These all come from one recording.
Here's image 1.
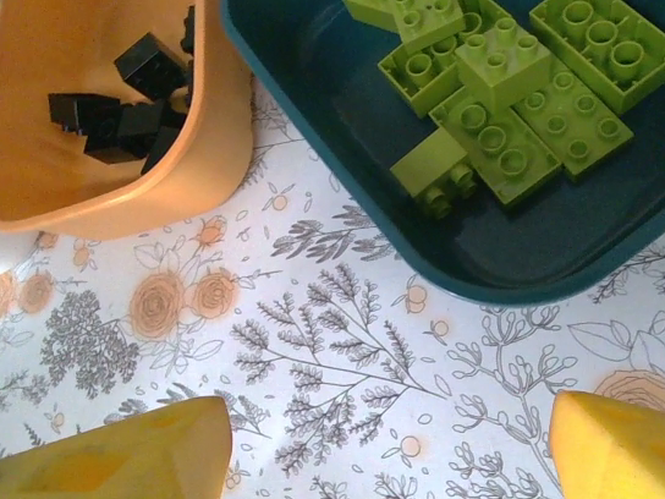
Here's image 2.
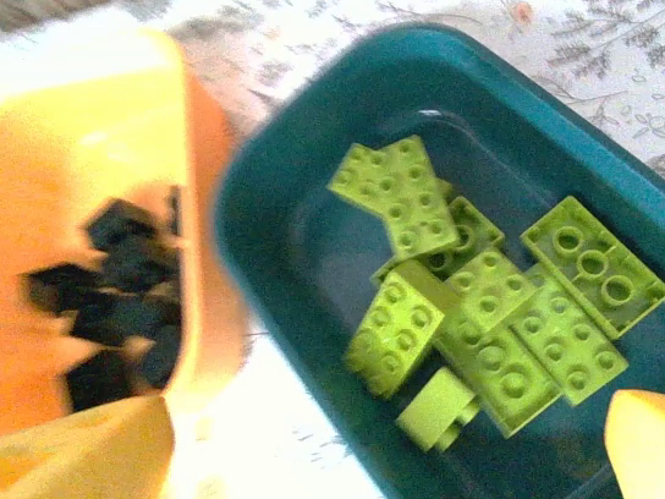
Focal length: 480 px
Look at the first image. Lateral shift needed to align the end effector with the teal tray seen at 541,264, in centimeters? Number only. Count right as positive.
7.1
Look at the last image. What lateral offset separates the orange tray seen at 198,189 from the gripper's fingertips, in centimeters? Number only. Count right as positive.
-10.0
